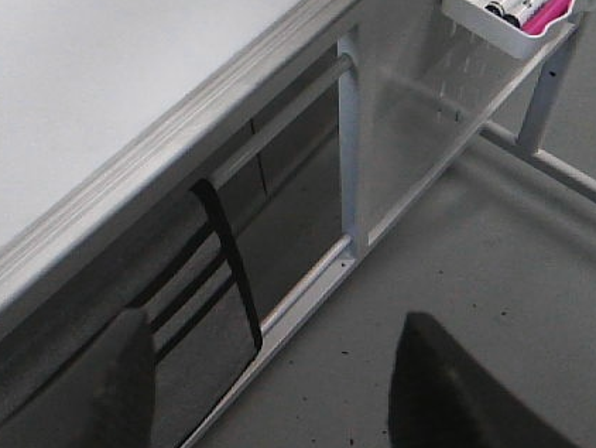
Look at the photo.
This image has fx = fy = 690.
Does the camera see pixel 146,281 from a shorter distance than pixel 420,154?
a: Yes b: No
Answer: a: Yes
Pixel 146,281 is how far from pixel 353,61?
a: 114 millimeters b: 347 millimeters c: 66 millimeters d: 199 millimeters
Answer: d: 199 millimeters
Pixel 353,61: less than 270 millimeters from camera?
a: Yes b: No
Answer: b: No
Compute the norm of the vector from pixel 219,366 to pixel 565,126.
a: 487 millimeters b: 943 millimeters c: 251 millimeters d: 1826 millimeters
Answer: b: 943 millimeters
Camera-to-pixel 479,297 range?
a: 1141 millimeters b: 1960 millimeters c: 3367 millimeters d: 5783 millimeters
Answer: a: 1141 millimeters
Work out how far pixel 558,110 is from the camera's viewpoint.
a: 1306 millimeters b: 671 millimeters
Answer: a: 1306 millimeters
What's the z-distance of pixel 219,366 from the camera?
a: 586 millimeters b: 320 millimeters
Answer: a: 586 millimeters
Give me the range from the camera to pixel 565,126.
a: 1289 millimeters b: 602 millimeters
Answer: a: 1289 millimeters
